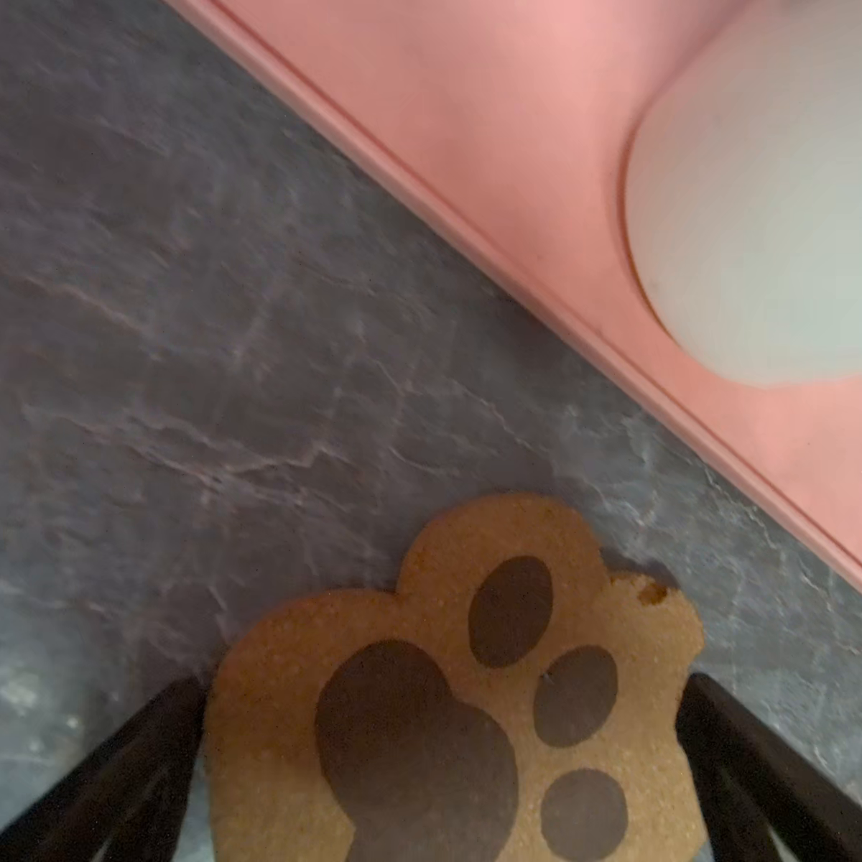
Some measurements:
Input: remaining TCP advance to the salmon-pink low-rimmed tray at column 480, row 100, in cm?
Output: about 7.8 cm
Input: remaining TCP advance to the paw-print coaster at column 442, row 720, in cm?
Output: about 0.7 cm
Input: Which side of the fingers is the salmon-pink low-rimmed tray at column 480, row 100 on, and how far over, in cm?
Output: right 1.2 cm
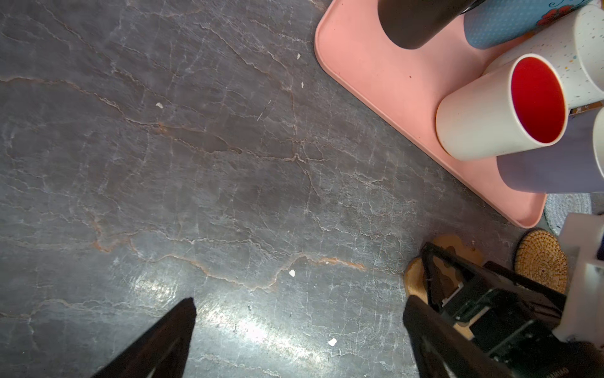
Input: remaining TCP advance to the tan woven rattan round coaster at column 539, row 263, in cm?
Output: about 16.1 cm
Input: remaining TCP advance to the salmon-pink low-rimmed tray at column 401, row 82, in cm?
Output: about 22.3 cm
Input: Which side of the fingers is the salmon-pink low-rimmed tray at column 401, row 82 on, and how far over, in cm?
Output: right 12.8 cm
